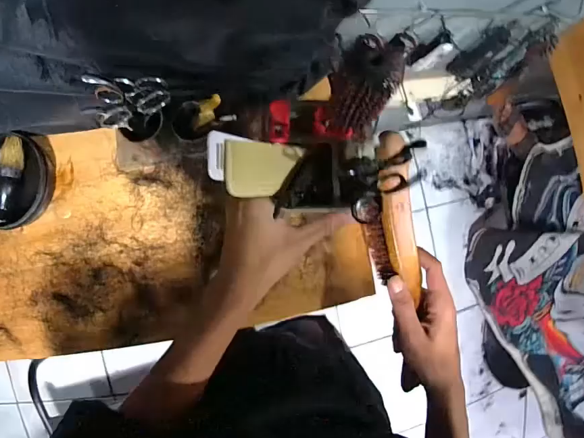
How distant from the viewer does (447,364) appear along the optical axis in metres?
0.355

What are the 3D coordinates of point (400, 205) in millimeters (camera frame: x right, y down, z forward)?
(101, -12, 379)

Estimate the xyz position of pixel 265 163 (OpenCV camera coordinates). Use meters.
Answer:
(-0.020, -0.041, 0.310)

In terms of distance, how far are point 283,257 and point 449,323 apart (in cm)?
17.6

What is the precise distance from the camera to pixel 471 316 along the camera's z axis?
142.7 cm

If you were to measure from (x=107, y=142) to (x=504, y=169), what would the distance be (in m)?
1.268

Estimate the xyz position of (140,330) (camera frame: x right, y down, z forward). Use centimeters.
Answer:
(-15.4, 11.7, 40.0)

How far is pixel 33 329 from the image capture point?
0.371 meters

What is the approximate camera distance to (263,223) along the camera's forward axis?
0.330 meters

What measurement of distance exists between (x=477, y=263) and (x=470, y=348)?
319 millimetres

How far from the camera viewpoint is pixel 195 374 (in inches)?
13.90

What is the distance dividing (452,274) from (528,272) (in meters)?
0.331

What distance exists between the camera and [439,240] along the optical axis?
1.427 meters

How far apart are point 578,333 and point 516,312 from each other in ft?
0.924

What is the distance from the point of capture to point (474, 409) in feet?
4.609

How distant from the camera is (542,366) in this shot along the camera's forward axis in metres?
1.068

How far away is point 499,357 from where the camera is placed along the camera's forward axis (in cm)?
145.0

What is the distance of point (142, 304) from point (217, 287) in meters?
0.101
